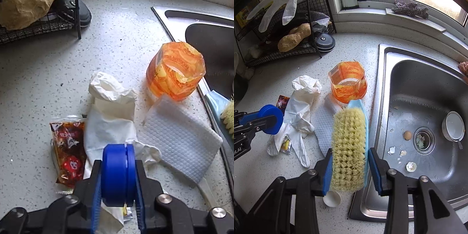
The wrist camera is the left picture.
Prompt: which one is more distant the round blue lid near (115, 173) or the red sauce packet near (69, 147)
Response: Depth comparison of the round blue lid near (115, 173) and the red sauce packet near (69, 147): the farther is the red sauce packet.

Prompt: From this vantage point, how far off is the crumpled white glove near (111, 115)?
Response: The depth of the crumpled white glove near (111, 115) is 16.7 cm.

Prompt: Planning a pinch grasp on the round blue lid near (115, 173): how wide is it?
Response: From the image, the width of the round blue lid near (115, 173) is estimated at 2.0 cm.

